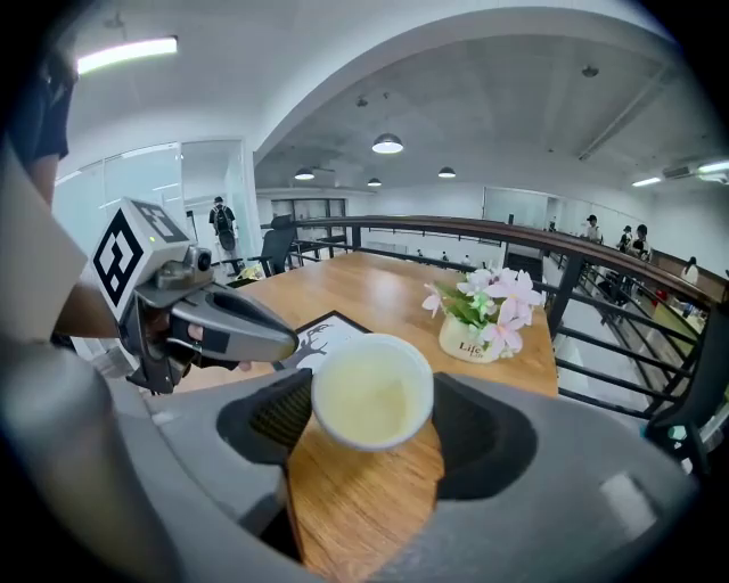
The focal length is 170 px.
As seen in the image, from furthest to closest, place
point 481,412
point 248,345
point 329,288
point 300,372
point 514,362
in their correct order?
point 329,288
point 514,362
point 248,345
point 300,372
point 481,412

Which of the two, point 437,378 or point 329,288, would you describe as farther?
point 329,288

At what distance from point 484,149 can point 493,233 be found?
478.3cm

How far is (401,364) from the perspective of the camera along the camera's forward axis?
0.096 metres

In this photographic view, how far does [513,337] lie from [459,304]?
0.094m

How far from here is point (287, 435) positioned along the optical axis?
61 mm

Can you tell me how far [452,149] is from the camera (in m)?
3.657

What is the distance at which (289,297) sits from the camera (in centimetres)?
55.3

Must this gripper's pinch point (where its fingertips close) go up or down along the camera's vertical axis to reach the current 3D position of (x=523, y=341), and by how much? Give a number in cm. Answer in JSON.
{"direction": "down", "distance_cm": 7.8}

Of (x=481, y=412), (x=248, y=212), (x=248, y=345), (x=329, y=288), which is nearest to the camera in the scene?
(x=481, y=412)

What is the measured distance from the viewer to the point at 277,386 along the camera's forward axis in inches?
2.51

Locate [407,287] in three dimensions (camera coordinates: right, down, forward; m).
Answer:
(0.142, 0.004, 0.604)

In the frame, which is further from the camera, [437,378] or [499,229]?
[499,229]

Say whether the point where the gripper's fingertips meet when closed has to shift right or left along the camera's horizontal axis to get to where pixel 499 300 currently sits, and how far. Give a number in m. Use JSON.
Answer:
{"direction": "right", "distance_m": 0.198}

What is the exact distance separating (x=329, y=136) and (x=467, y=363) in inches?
201.97

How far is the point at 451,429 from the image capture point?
0.062 meters

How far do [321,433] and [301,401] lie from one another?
0.186 metres

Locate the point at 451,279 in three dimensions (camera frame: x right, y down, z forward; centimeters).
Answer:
(34.2, -2.8, 65.7)

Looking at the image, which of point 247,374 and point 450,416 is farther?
point 247,374

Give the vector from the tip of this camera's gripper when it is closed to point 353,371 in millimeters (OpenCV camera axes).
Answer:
(-1, -2, -10)

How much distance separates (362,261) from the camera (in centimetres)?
90.7

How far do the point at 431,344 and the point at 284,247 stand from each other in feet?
5.710

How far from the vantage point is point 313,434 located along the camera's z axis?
0.187m

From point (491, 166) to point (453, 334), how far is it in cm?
564.0

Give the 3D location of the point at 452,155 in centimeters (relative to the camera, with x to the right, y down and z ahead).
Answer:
(236.9, -364.3, 380.3)

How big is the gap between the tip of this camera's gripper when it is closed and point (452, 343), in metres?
0.267

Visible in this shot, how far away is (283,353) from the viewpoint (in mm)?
132
